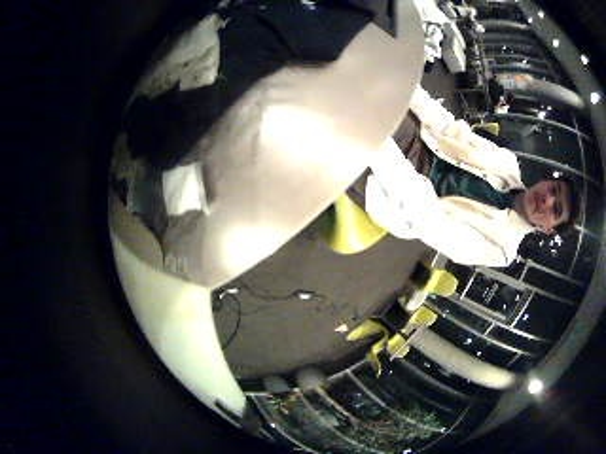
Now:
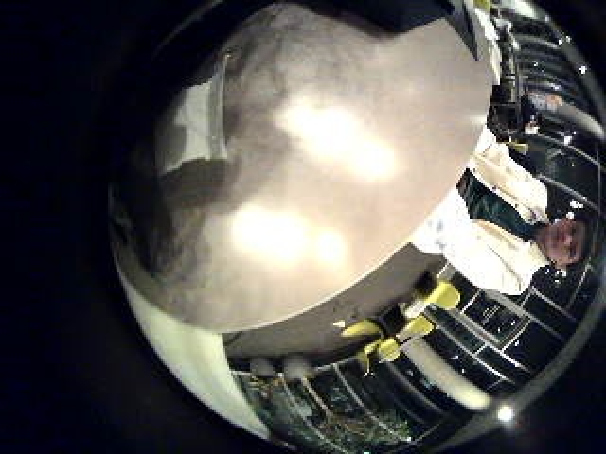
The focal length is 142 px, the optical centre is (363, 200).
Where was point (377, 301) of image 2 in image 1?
[375, 300]
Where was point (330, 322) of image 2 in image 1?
[332, 328]
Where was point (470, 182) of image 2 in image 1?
[434, 162]
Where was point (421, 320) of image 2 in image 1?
[423, 311]
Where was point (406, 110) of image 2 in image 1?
[299, 89]
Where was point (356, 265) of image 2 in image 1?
[282, 226]
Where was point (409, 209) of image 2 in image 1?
[325, 171]
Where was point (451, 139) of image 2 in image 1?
[363, 106]
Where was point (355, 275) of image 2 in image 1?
[283, 237]
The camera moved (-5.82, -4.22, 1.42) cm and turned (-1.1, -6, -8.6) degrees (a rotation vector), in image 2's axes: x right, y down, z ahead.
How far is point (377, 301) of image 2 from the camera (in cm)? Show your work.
In image 1: (375, 300)
Lens distortion: too large to triangulate
Estimated depth ~ 171.3 cm
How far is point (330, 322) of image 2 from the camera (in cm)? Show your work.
In image 1: (332, 328)
Lens distortion: too large to triangulate
Estimated depth ~ 139.9 cm
